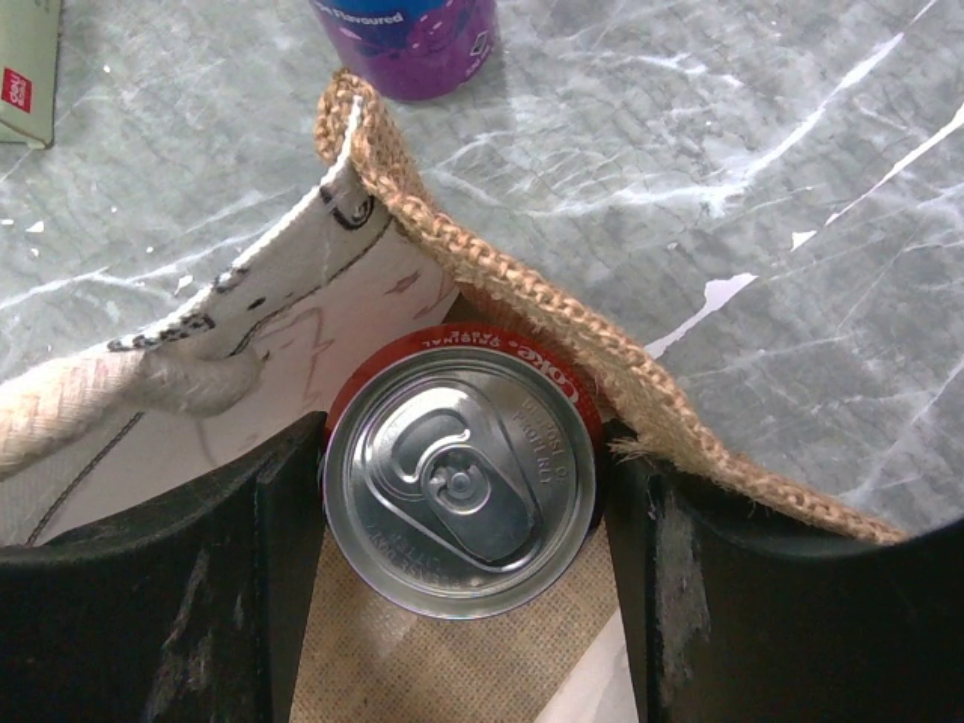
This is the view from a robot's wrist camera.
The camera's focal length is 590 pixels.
remaining end effector advance to the purple can at pixel (416, 48):
12.1 cm
left or right from the fingertips to the purple can at pixel (416, 48):
left
